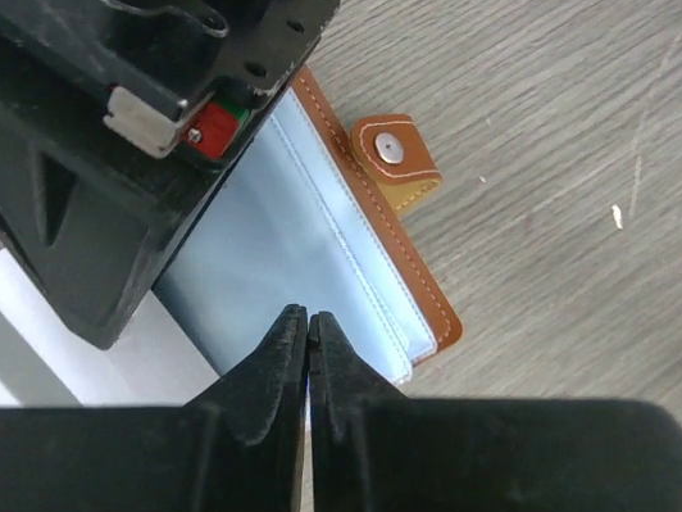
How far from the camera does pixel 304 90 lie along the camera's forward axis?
0.156m

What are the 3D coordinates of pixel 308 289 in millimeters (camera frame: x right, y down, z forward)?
(-10, 10, 162)

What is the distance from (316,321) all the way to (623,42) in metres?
0.150

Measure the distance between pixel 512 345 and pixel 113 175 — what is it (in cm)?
15.7

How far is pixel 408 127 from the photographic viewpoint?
0.159 meters

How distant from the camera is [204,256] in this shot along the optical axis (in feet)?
0.513

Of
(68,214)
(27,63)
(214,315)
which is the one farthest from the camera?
(214,315)

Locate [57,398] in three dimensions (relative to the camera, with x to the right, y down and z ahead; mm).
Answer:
(-79, 40, 150)

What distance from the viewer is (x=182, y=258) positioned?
0.156m

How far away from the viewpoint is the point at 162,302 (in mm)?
157

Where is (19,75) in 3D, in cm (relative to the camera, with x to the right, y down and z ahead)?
(-4.4, -2.5, 7.4)

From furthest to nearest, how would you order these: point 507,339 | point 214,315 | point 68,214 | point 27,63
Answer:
point 507,339 → point 214,315 → point 68,214 → point 27,63

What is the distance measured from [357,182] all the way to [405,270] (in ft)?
0.097

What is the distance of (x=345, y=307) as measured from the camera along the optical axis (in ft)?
0.536

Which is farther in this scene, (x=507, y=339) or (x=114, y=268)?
(x=507, y=339)

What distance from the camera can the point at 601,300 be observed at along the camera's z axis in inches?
7.97

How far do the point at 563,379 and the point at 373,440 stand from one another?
0.188 metres

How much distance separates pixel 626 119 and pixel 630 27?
3.1 centimetres

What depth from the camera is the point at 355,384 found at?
0.301 feet

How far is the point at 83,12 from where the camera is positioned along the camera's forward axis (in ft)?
0.196

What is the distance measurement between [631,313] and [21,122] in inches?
8.02

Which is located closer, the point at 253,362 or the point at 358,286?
the point at 253,362
